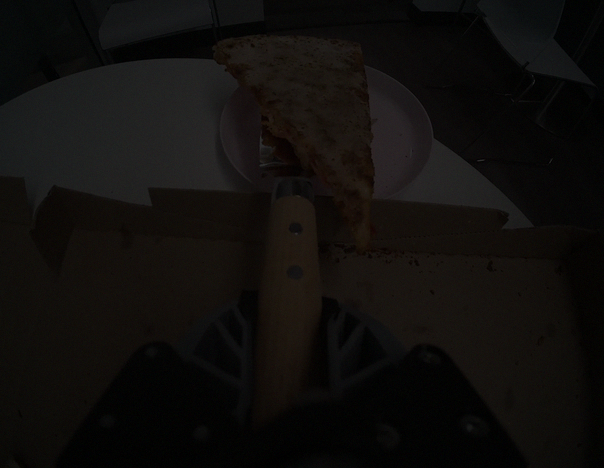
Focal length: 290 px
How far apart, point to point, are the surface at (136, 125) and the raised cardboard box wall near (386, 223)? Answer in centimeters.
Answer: 26.1 cm
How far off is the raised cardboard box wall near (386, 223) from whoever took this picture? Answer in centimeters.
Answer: 19.7 cm
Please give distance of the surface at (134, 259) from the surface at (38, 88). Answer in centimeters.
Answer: 32.2 cm
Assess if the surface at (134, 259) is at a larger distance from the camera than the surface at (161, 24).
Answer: no
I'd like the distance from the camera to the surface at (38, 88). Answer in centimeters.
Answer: 30.2 cm
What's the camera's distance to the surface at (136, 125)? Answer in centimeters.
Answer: 27.3 cm
